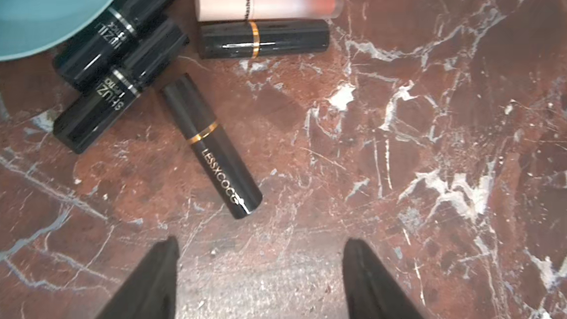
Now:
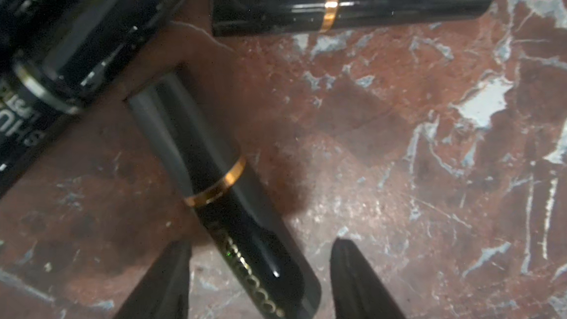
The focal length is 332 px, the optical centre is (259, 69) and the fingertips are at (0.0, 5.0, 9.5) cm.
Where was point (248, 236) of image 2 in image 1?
[223, 157]
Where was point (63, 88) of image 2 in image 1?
[134, 81]
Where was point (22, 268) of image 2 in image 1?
[90, 198]
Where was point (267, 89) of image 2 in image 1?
[228, 90]
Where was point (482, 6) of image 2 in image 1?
[329, 45]
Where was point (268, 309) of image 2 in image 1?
[234, 201]
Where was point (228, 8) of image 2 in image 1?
[211, 44]
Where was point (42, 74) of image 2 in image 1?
[126, 74]
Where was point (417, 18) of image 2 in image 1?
[299, 51]
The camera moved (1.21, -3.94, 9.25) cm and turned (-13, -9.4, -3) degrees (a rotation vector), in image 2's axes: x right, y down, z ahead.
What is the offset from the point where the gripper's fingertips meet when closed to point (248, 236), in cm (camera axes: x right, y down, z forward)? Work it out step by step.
In image 1: (223, 157)
Lens distortion: small
Without the rotation = (223, 157) rotated by (13, 9.4, 3) degrees = (276, 79)
Disparity in y = 79 - 236 = -157 px
Pixels from centre = 79 - 69 = 10 px
Depth = (focal length * move down - pixels from centre * move ahead) / disparity = (332 * (-3.94) - 10 * 9.25) / (-157) = (-1308.08 - 92.5) / (-157) = -1400.58 / (-157) = 8.9 cm
Right of the camera ~ -0.3 cm
Down from the camera ~ 4.2 cm
Offset = (right, down, depth) - fingertips = (-0.3, 4.2, 8.9) - (0.0, 5.0, 9.5) = (-0.3, -0.8, -0.6) cm
Between the fingers? maybe
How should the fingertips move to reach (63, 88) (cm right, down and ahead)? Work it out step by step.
In image 1: (134, 81)
Lens distortion: small
Without the rotation = (134, 81) rotated by (13, 9.4, 3) degrees = (193, 1)
Disparity in x = 193 - 63 = 130 px
Pixels from centre = 193 - 259 = -66 px
Depth = (focal length * move right - pixels from centre * move ahead) / disparity = (332 * 1.21 - (-66) * 9.25) / 130 = (401.72 - (-610.5)) / 130 = 1012.22 / 130 = 7.8 cm
Right of the camera = (x - centre x) * depth / focal length = (63 - 259) * 7.8 / 332 = -4.6 cm
Down from the camera = (y - centre y) * depth / focal length = (88 - 69) * 7.8 / 332 = 0.4 cm
Offset = (right, down, depth) - fingertips = (-4.6, 0.4, 7.8) - (0.0, 5.0, 9.5) = (-4.6, -4.6, -1.7) cm
Between the fingers? no
